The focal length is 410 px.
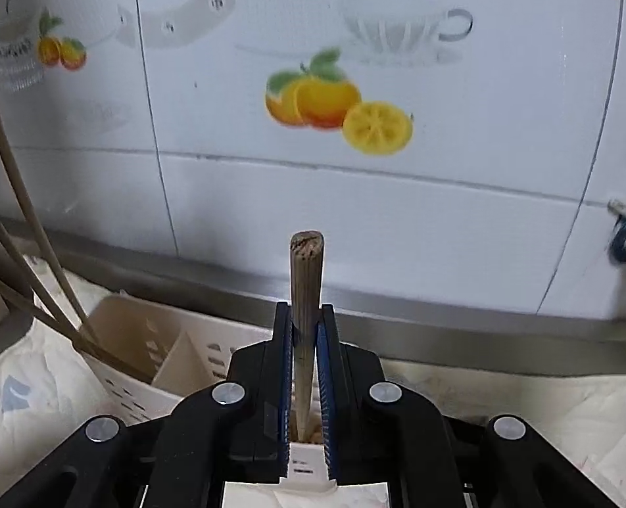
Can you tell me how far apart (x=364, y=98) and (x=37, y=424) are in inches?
16.75

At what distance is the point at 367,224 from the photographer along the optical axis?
0.297 metres

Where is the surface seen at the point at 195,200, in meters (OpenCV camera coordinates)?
(-0.098, -0.044, 0.325)

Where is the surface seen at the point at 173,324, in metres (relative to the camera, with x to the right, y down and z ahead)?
(-0.102, 0.054, 0.284)

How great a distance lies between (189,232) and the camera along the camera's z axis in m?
0.350

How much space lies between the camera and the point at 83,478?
5.5 centimetres

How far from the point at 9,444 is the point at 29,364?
10.1 cm

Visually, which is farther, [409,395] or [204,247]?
[204,247]

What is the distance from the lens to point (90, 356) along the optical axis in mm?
240

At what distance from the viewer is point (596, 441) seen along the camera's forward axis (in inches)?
11.60

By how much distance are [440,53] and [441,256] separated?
0.493 ft

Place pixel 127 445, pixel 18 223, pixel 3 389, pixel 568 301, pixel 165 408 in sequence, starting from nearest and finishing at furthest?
pixel 127 445 < pixel 165 408 < pixel 568 301 < pixel 3 389 < pixel 18 223

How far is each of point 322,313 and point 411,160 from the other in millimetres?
171

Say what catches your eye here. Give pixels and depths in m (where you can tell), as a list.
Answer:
- pale cloth [529, 398]: 0.314 m
- white utensil basket [194, 359]: 0.292 m
- upright wooden chopstick [305, 293]

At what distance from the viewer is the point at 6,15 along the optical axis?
9.86 inches

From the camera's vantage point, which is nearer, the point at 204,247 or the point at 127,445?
the point at 127,445

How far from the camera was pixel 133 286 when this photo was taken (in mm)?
367

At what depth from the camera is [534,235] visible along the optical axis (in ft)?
0.878
